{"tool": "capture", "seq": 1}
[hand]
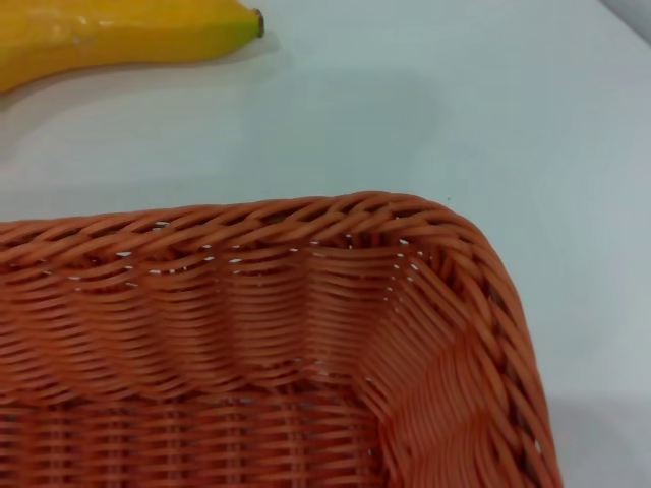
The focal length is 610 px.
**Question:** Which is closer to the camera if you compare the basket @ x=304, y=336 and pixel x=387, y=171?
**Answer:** basket @ x=304, y=336

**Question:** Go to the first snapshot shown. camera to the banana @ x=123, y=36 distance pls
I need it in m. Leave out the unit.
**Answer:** 0.290

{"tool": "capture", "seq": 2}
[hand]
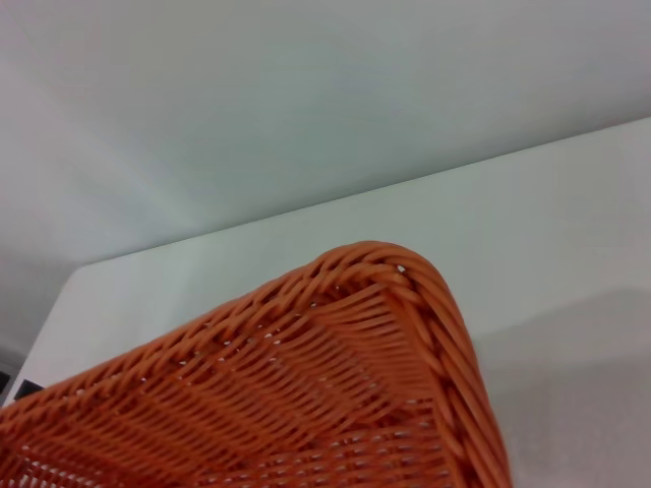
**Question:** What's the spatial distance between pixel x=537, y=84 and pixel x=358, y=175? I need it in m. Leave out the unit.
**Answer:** 0.167

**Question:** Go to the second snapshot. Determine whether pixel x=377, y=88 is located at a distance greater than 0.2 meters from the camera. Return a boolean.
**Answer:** true

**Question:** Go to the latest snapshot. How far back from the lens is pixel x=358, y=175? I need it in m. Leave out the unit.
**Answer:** 0.526

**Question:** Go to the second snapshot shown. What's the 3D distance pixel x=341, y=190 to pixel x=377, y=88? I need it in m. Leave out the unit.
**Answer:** 0.130

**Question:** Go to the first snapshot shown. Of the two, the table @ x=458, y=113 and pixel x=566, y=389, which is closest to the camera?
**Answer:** pixel x=566, y=389

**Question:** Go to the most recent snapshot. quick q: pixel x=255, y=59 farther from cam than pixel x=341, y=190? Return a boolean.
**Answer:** false

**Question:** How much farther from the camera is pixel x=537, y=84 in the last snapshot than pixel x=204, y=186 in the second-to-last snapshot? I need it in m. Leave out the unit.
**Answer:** 0.121

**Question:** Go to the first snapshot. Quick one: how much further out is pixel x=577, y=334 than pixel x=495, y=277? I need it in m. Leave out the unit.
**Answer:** 0.087

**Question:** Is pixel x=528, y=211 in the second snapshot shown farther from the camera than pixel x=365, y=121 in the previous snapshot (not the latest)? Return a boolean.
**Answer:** true

